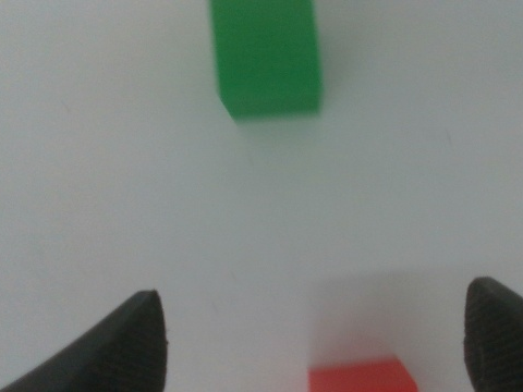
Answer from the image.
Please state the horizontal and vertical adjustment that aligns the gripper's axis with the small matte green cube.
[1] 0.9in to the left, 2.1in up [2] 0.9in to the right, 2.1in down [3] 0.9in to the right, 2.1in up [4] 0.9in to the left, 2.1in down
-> 1
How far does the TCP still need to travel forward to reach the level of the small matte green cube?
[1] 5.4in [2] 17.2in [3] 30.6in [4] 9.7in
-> 1
